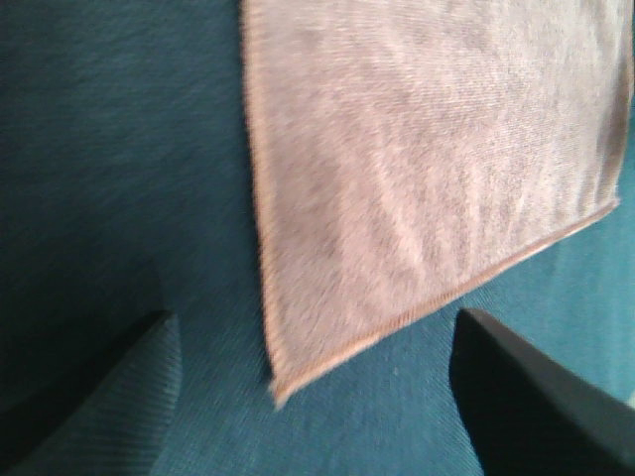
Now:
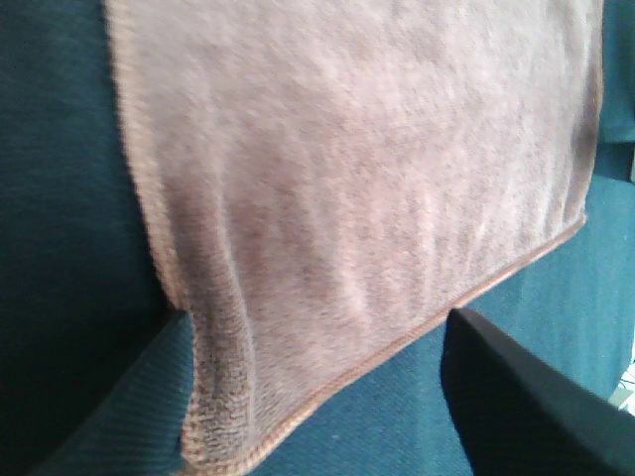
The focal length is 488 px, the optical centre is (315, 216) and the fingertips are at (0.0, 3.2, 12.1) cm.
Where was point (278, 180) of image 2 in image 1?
[356, 145]
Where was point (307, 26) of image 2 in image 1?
[381, 16]
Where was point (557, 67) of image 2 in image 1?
[590, 58]
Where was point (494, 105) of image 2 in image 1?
[533, 90]
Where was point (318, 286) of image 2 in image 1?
[383, 237]
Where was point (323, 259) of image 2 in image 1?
[389, 215]
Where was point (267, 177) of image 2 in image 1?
[348, 141]
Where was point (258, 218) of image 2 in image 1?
[341, 175]
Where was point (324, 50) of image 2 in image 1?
[394, 36]
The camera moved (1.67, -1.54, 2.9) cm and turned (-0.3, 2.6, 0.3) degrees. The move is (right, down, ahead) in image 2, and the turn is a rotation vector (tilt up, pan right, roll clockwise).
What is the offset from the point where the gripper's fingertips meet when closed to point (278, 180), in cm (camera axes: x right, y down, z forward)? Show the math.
In image 1: (356, 145)
Lens distortion: small
Corrected for the turn = (356, 145) rotated by (0.3, -2.6, -0.3) degrees = (333, 142)
Shift in x = 333 - 278 = 55 px
Pixels from centre = 333 - 315 = 18 px
Depth = (focal length * move right - pixels from centre * move ahead) / shift = (488 * 1.67 - 18 * 2.9) / 55 = (814.96 - 52.2) / 55 = 762.76 / 55 = 13.9 cm
Right of the camera = (x - centre x) * depth / focal length = (278 - 315) * 13.9 / 488 = -1.1 cm
Down from the camera = (y - centre y) * depth / focal length = (180 - 216) * 13.9 / 488 = -1.0 cm
Offset = (right, down, depth) - fingertips = (-1.1, -1.0, 13.9) - (0.0, 3.2, 12.1) = (-1.1, -4.2, 1.8) cm
Between the fingers? no
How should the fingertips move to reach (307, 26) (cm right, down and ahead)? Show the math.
In image 1: (381, 16)
Lens distortion: small
Corrected for the turn = (381, 16) rotated by (0.3, -2.6, -0.3) degrees = (358, 14)
Shift in x = 358 - 307 = 51 px
Pixels from centre = 358 - 315 = 43 px
Depth = (focal length * move right - pixels from centre * move ahead) / shift = (488 * 1.67 - 43 * 2.9) / 51 = (814.96 - 124.7) / 51 = 690.26 / 51 = 13.5 cm
Right of the camera = (x - centre x) * depth / focal length = (307 - 315) * 13.5 / 488 = -0.2 cm
Down from the camera = (y - centre y) * depth / focal length = (26 - 216) * 13.5 / 488 = -5.3 cm
Offset = (right, down, depth) - fingertips = (-0.2, -5.3, 13.5) - (0.0, 3.2, 12.1) = (-0.2, -8.5, 1.4) cm
Between the fingers? no
